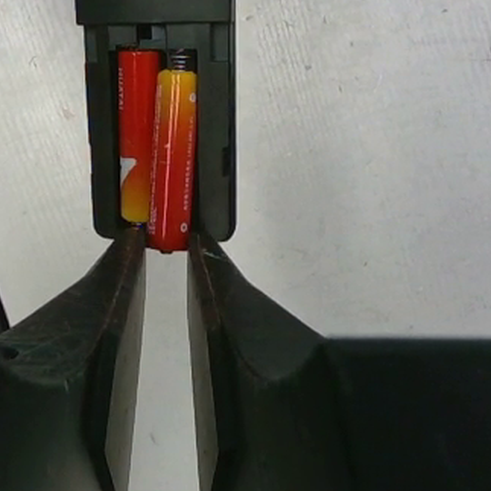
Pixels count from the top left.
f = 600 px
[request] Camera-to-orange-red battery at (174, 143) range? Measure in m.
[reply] 0.143
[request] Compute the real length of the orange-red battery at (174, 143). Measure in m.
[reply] 0.043
